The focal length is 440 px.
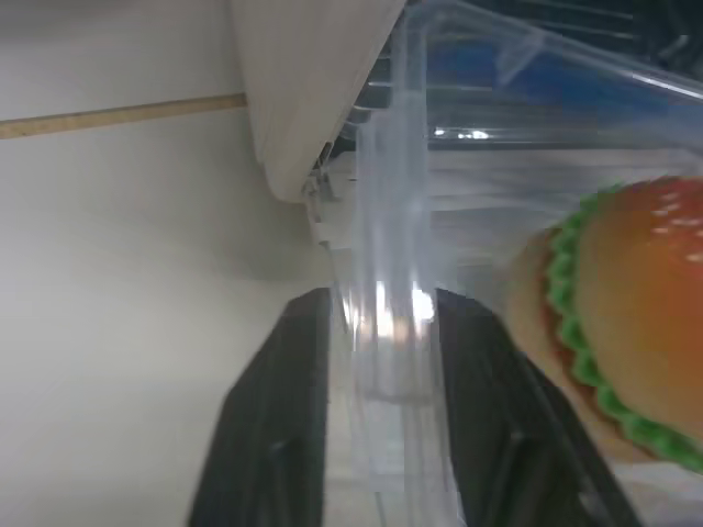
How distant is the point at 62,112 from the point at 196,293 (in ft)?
0.296

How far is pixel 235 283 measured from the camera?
16.7 centimetres

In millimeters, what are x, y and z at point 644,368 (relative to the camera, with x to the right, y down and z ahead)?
(74, 26, 108)

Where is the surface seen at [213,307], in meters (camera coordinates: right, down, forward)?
(-0.052, 0.016, 0.163)

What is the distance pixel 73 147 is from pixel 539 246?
17.7cm

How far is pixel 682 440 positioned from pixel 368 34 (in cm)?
12.8

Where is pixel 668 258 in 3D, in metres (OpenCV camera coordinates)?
(0.077, -0.002, 0.103)

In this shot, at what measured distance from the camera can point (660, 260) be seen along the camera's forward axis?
104mm

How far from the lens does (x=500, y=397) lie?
6.5 cm

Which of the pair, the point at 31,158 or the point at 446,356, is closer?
the point at 446,356

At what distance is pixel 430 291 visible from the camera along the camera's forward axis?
9.9 centimetres

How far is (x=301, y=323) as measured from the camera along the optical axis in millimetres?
79

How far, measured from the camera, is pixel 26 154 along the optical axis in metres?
0.160

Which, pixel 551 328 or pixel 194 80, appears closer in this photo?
pixel 551 328

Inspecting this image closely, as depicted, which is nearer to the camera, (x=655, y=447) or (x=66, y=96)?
(x=655, y=447)

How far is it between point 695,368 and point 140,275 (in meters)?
0.170

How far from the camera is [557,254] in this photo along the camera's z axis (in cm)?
13.6

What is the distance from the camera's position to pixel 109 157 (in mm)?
168

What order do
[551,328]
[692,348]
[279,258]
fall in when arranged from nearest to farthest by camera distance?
[692,348] < [551,328] < [279,258]

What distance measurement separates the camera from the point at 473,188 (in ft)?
0.586

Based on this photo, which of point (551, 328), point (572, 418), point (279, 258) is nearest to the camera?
point (572, 418)
